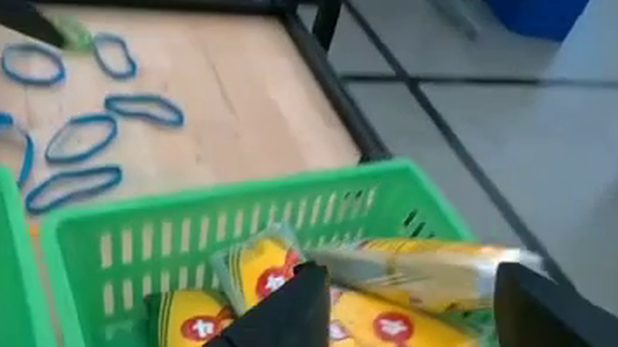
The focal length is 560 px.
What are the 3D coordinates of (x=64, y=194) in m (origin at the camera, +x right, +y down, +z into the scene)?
(-0.191, 0.017, 0.453)

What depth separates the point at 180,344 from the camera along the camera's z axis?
190mm

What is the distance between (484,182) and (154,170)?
1.79 metres

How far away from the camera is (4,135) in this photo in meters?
0.48

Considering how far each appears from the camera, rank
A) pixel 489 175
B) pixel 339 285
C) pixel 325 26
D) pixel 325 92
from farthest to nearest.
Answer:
1. pixel 489 175
2. pixel 325 26
3. pixel 325 92
4. pixel 339 285

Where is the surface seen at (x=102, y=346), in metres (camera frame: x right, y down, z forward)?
(-0.079, 0.067, 0.219)

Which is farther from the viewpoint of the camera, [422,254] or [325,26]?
[325,26]

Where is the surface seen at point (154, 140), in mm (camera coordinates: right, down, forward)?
(-140, -30, 524)

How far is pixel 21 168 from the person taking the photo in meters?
0.46

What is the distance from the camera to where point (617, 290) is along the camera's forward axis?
1823 mm

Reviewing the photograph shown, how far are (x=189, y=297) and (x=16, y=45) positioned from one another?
0.47 metres

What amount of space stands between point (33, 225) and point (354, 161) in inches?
11.62

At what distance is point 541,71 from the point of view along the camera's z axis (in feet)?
9.64

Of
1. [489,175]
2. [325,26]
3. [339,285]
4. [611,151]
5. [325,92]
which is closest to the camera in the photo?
[339,285]

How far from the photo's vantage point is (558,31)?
3.27 metres

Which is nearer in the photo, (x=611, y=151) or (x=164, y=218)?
(x=164, y=218)

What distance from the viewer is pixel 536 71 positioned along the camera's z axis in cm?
292.8

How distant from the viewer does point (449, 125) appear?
2335 mm

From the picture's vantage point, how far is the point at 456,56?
2.82m

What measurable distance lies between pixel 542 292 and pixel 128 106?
0.52 meters

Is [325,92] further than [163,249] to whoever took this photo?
Yes

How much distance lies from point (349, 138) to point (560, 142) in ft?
7.14

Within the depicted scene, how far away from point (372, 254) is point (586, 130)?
2.75m
